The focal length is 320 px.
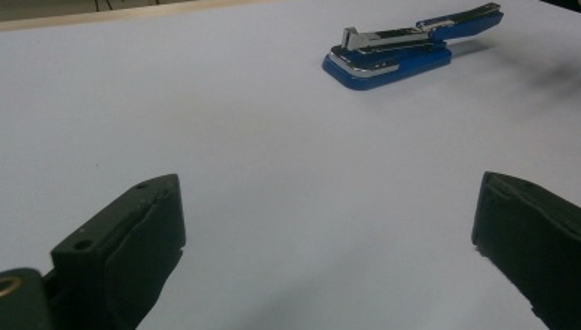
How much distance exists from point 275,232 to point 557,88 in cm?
31.8

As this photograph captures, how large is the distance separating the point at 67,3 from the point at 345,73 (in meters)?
1.310

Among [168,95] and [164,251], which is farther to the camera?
[168,95]

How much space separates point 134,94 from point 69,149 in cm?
6.8

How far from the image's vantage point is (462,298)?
150 mm

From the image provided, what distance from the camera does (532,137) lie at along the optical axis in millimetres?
246

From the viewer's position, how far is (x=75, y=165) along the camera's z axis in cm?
19.5

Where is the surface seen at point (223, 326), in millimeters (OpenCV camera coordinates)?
(-28, 68, 135)

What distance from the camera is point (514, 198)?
0.250 ft

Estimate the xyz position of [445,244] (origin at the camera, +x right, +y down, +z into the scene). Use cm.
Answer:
(8.3, 4.3, 17.1)

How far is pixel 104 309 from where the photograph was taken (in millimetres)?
60

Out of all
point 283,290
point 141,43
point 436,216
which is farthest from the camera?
point 141,43

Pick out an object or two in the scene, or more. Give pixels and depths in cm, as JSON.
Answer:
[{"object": "stapler", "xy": [397, 51], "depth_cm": 29.7}]

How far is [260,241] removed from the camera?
0.166 meters

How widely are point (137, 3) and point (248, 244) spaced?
144.8 cm

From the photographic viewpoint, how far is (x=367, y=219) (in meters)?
0.180

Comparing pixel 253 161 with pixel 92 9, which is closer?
pixel 253 161

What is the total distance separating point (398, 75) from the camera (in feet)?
0.950
